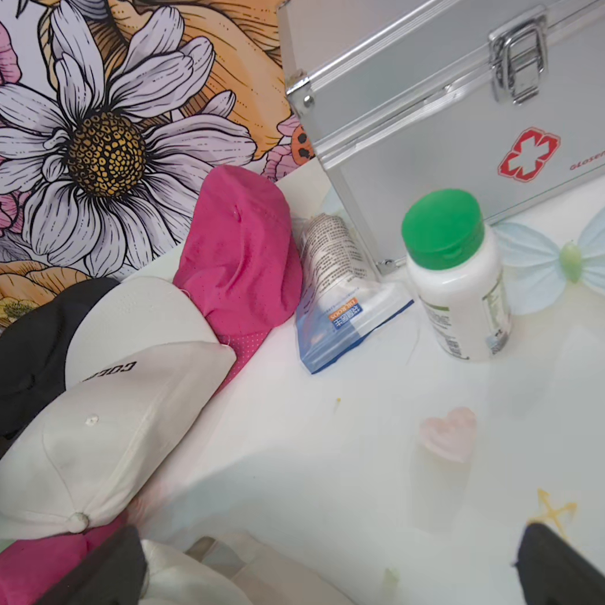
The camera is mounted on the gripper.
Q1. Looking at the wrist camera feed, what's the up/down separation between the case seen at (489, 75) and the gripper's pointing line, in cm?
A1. up 10

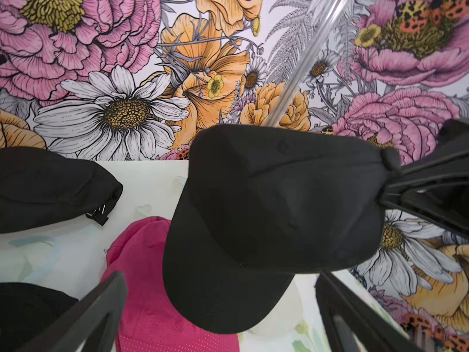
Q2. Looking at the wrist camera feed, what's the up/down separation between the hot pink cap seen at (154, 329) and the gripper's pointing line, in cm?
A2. down 20

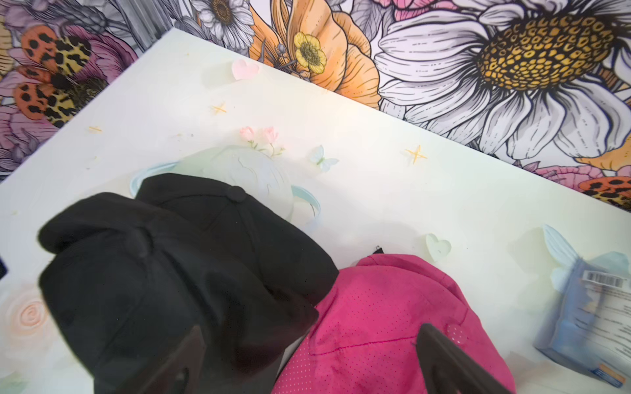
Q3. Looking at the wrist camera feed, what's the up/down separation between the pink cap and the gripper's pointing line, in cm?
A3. down 10

